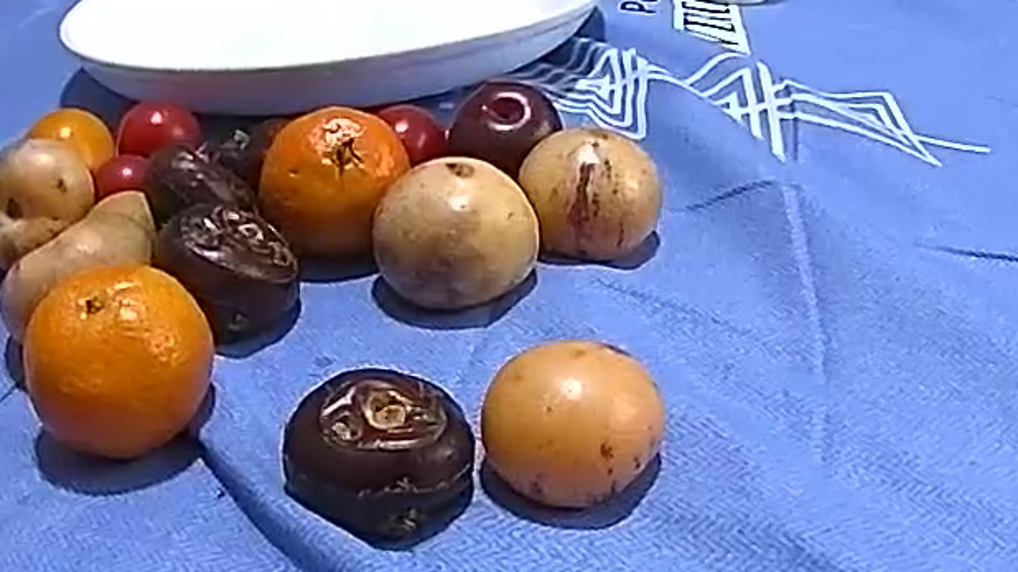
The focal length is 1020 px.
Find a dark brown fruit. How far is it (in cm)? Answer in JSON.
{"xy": [374, 452], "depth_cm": 20.9}
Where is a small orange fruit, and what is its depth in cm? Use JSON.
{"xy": [328, 170], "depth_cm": 28.4}
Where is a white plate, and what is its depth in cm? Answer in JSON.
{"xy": [374, 14], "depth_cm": 48.1}
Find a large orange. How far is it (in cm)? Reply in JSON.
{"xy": [117, 348], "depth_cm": 21.6}
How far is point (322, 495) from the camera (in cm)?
20.8
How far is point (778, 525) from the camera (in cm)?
21.3
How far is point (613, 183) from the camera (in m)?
0.287
